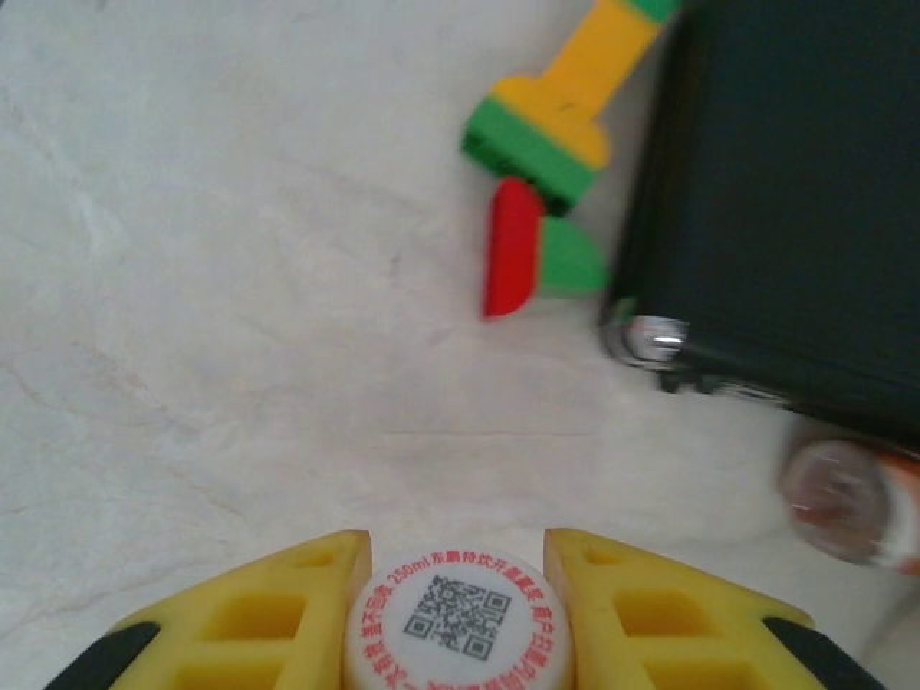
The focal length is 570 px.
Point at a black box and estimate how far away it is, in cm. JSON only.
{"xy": [768, 276], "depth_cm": 22.6}
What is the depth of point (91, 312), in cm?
26.5
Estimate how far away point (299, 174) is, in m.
0.279
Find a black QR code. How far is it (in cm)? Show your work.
Pixel: (457, 614)
Opposite edges: (420, 602), (498, 630)
Size in the image = sqrt((498 - 420)^2 + (630 - 602)^2) = 83 px
Actual size ≈ 1.0 cm
Depth = focal length * actual size / size in the image = 570 * 1.0 / 83 = 6.9 cm
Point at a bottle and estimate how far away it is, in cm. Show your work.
Pixel: (851, 495)
Opposite edges: (843, 559), (865, 445)
Size in the image = sqrt((865 - 843)^2 + (559 - 445)^2) = 116 px
Actual size ≈ 5.0 cm
Depth = focal length * actual size / size in the image = 570 * 5.0 / 116 = 24.6 cm
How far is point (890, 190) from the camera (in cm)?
23.3
